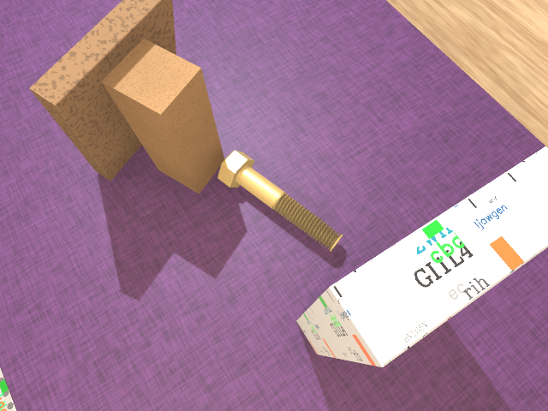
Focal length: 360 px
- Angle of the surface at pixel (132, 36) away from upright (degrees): 13°
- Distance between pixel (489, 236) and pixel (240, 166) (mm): 226 mm
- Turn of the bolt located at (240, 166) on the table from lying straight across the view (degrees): 38°
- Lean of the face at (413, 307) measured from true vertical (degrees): 90°
